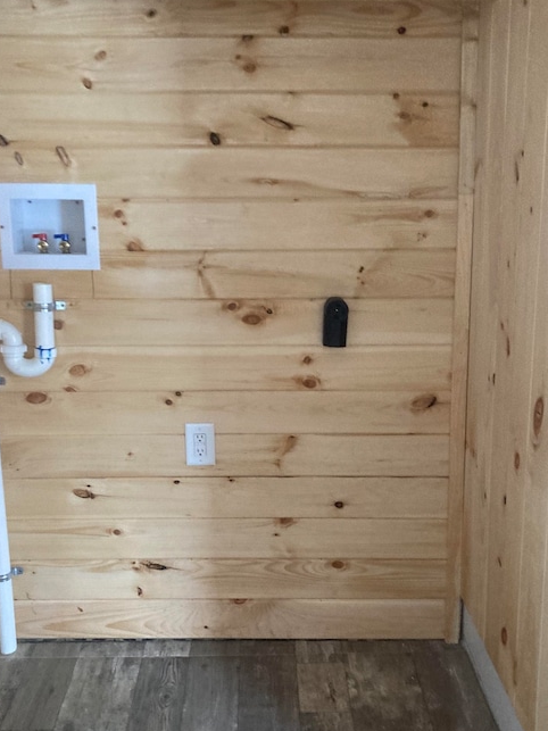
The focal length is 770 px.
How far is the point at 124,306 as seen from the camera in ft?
6.78

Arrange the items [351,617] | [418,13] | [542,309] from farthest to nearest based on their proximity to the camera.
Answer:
[351,617] → [418,13] → [542,309]

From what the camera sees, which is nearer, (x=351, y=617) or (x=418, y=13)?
(x=418, y=13)

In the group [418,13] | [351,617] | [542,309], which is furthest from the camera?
[351,617]

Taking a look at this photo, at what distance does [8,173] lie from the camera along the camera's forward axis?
1984mm

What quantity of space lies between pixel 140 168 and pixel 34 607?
1.30 m

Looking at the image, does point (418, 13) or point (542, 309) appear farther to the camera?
point (418, 13)

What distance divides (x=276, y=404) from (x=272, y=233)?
465 millimetres

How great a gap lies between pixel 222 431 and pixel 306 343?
34cm

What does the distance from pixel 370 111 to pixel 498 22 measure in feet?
1.17

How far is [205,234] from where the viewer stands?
6.63ft

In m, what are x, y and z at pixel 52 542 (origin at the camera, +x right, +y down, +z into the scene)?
(-0.64, 0.51, 2.21)

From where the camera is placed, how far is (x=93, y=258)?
2.03 m

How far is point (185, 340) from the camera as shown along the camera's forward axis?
209 cm

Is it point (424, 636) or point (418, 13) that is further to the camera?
point (424, 636)

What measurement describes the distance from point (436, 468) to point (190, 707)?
92cm

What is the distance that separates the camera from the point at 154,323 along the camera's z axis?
208 centimetres

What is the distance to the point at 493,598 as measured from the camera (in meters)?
1.96

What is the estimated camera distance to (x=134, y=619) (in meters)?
2.26

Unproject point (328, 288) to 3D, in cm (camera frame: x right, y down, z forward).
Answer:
(14, -21, 206)

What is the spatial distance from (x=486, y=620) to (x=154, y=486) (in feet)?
3.18

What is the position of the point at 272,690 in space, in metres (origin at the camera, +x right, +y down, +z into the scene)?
(0.00, 0.88, 2.06)

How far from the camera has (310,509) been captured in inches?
86.2
